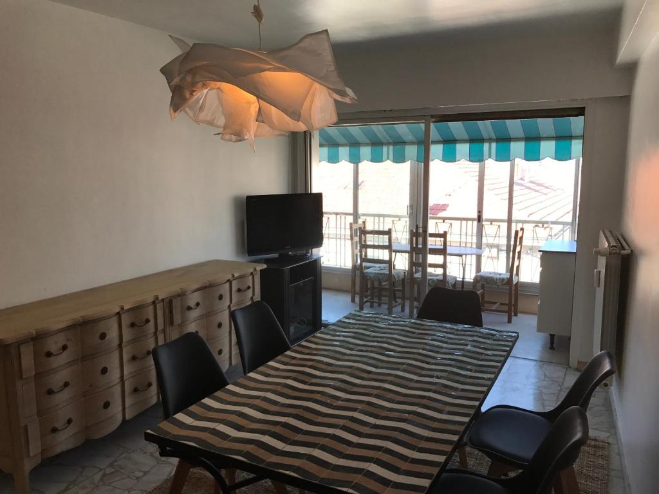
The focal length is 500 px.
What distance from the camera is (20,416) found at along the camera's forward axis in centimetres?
237

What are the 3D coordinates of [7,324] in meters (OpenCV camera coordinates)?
(-1.58, 0.38, 2.45)

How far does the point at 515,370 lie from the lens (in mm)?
4172

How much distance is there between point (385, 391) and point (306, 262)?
2844 mm

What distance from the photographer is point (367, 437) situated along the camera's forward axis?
1623mm

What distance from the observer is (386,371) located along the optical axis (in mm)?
2225

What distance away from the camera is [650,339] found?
7.06 ft

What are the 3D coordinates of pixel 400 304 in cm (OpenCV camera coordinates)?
(87, 71, 614)

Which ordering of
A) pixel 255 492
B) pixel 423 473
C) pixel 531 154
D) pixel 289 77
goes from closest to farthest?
pixel 423 473 → pixel 289 77 → pixel 255 492 → pixel 531 154

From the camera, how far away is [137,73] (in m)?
3.54

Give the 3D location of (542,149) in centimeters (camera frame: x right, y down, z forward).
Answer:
(258, -118, 605)

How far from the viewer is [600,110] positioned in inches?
154

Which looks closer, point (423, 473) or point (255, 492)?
point (423, 473)

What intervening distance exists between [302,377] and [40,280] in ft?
6.01

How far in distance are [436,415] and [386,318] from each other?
1.31 metres

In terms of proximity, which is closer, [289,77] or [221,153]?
[289,77]

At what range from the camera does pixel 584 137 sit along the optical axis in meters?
3.99

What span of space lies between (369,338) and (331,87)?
1512 millimetres

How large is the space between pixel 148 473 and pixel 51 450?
50cm

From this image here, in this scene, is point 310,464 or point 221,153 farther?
point 221,153

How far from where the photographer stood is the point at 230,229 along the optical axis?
14.9ft

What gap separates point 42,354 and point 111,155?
58.1 inches

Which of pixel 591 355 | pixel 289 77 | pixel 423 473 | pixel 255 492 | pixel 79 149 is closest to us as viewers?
pixel 423 473
